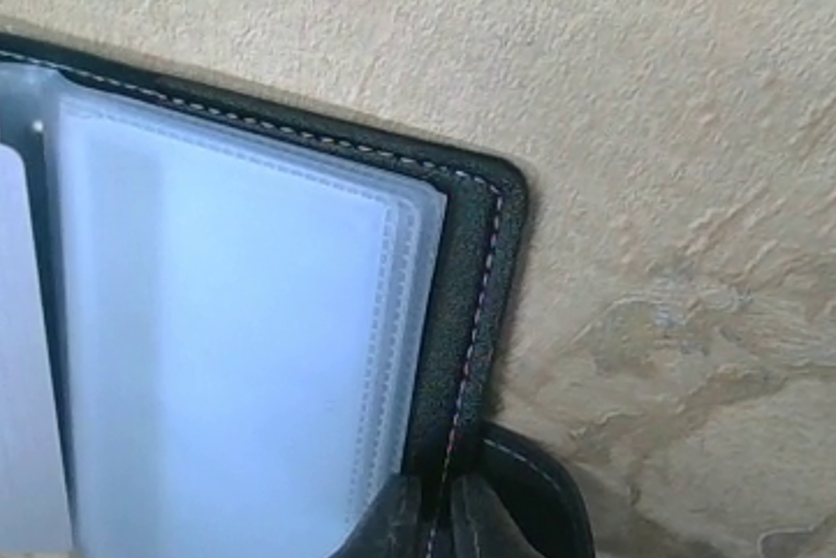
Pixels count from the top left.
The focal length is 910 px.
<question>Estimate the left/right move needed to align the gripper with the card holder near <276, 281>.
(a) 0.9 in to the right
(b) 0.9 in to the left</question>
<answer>b</answer>
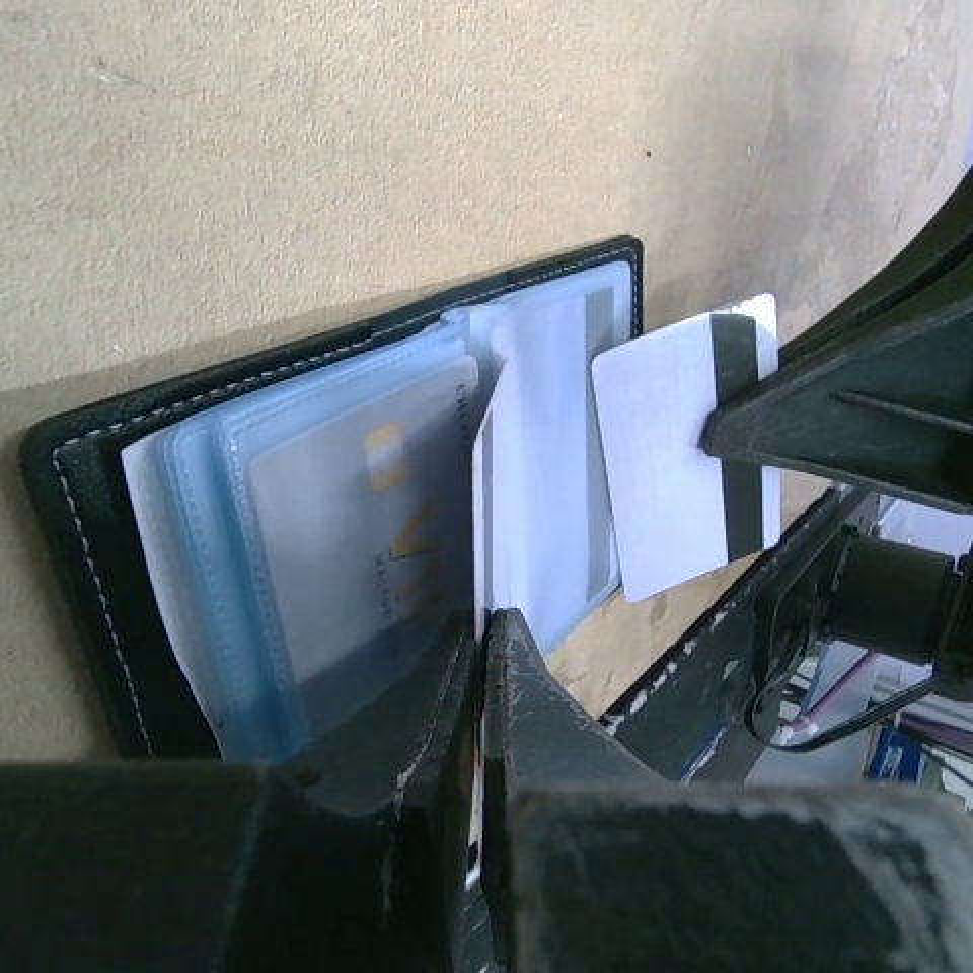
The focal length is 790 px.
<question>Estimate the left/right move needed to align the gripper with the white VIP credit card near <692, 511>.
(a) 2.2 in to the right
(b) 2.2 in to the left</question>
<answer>a</answer>
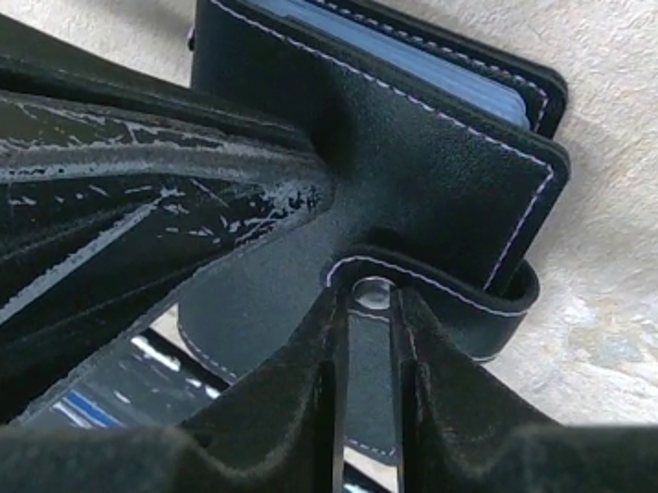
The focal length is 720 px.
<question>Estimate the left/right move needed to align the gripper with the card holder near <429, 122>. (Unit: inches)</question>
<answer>0.4 in to the right</answer>
